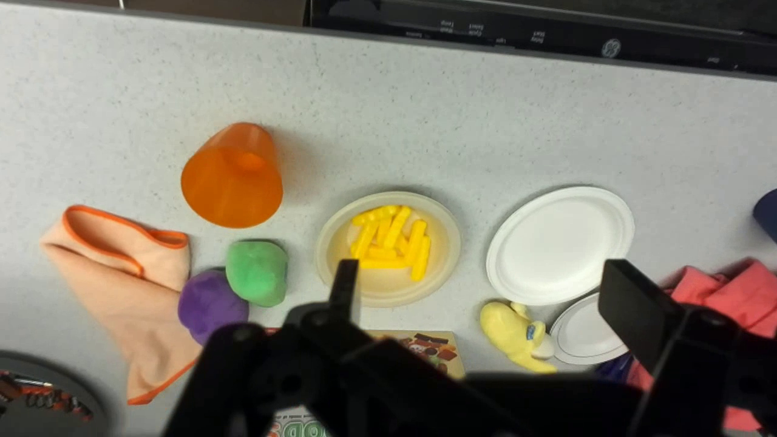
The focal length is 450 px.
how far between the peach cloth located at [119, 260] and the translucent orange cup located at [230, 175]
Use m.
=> 0.160 metres
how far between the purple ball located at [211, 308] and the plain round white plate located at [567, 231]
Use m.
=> 0.408 metres
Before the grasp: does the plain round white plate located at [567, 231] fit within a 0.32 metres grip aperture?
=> yes
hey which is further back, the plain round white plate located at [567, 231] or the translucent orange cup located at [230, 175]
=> the plain round white plate
